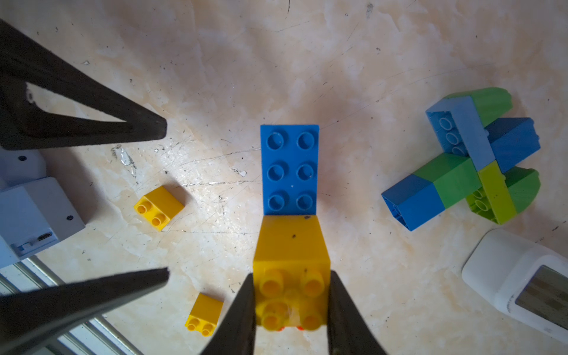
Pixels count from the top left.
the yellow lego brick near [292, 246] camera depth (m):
0.088
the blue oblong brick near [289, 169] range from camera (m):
0.110
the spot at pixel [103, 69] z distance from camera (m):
0.182
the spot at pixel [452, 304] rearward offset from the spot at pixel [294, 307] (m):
0.176
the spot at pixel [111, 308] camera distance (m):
0.078
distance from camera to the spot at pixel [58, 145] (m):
0.111
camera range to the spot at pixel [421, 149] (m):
0.211
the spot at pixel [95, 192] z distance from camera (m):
0.208
